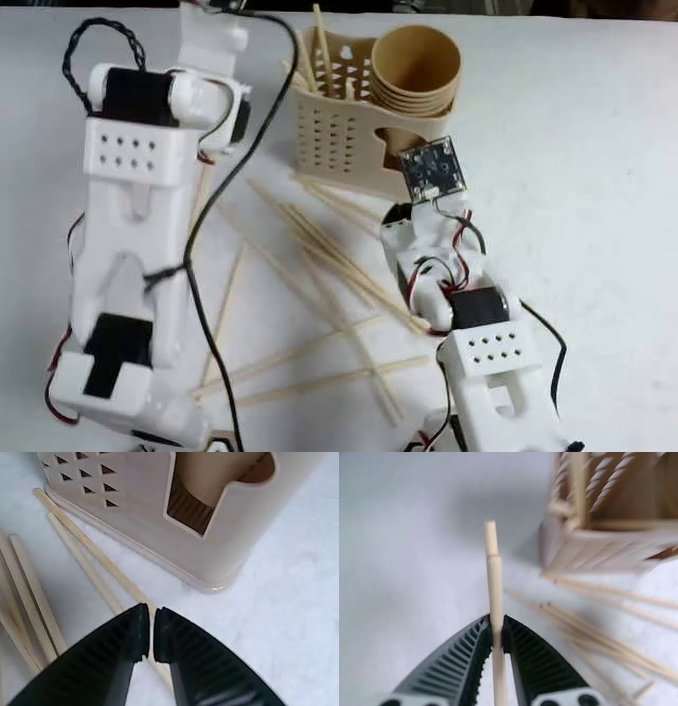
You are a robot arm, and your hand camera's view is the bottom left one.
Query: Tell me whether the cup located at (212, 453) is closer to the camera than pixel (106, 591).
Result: Yes.
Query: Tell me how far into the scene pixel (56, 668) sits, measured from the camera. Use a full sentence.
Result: Measured from the camera, pixel (56, 668) is 10.0 centimetres away.
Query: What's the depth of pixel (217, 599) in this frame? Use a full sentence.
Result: The estimated depth of pixel (217, 599) from the camera is 22.3 centimetres.
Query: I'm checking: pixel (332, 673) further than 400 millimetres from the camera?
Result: No.
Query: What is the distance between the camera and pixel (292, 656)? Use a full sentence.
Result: Pixel (292, 656) sits 21.4 centimetres from the camera.
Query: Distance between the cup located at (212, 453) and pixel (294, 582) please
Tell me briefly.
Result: Straight-line distance, the cup located at (212, 453) to pixel (294, 582): 13.0 centimetres.
